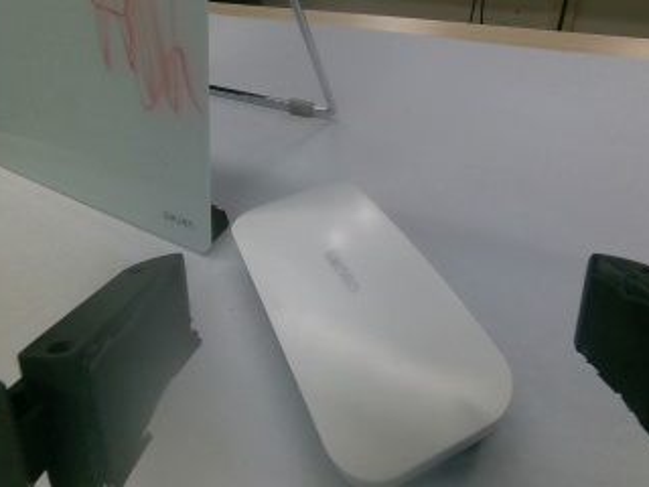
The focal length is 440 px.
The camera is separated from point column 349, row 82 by 34.8cm.
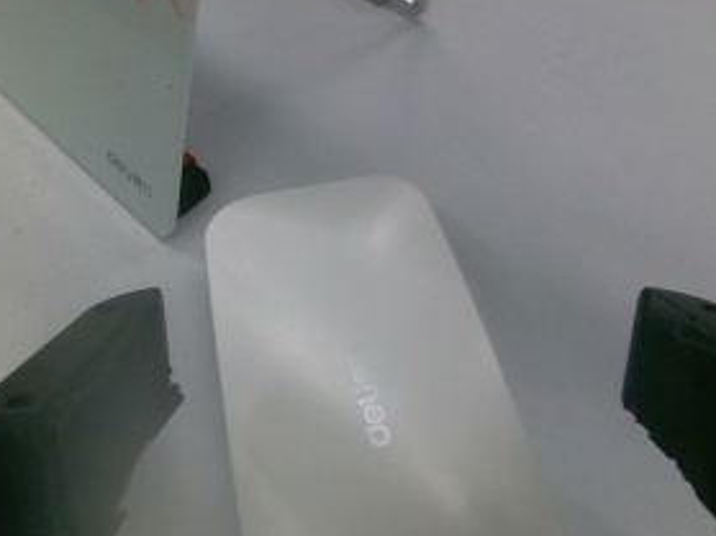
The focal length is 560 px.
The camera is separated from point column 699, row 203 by 18.7cm.
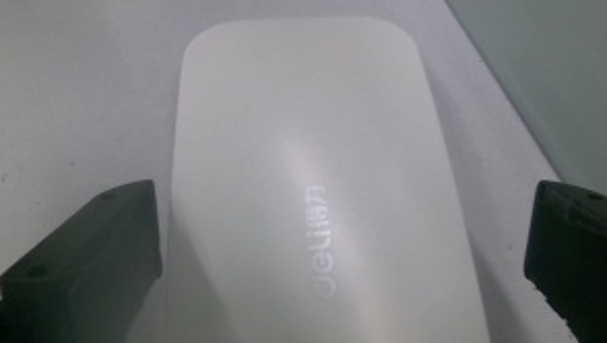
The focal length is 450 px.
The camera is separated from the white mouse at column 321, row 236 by 8.5cm.
